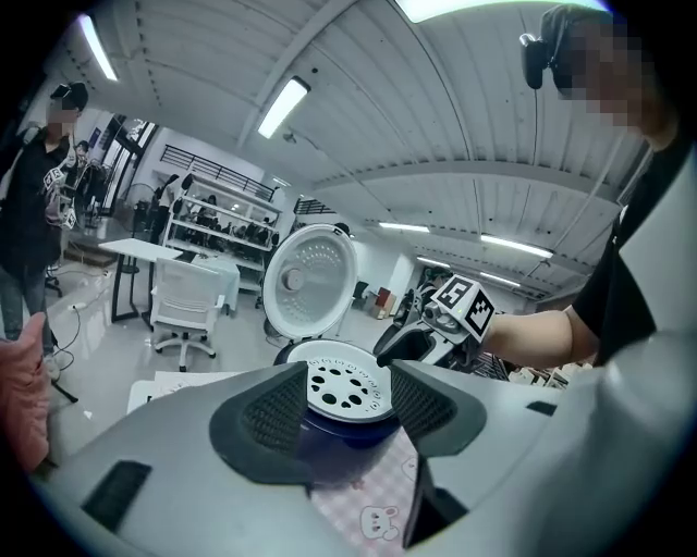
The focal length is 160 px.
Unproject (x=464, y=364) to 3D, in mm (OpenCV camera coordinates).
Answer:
(184, 132, 212)

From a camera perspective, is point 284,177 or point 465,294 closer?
point 465,294

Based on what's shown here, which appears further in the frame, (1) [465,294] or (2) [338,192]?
(2) [338,192]

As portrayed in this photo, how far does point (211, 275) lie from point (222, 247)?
2408 mm

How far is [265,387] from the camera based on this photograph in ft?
0.197

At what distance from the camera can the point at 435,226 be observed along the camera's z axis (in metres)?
3.482

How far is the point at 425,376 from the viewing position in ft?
0.216

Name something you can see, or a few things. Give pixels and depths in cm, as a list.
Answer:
- tray [346,391]: 29.0 cm

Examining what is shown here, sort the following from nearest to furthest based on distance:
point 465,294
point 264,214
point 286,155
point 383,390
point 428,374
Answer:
point 428,374
point 465,294
point 383,390
point 286,155
point 264,214

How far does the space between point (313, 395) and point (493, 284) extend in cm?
563.1

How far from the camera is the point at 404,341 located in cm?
27.7

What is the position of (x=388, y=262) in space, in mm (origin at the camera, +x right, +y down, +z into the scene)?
(1164, -542, 4619)

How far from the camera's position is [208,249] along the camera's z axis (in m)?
2.467

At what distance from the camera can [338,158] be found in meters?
2.383

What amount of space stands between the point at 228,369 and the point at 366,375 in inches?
59.02

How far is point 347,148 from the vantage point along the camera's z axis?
2070mm

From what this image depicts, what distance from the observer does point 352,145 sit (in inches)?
77.49

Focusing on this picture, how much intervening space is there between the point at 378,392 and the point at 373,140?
8.372 ft
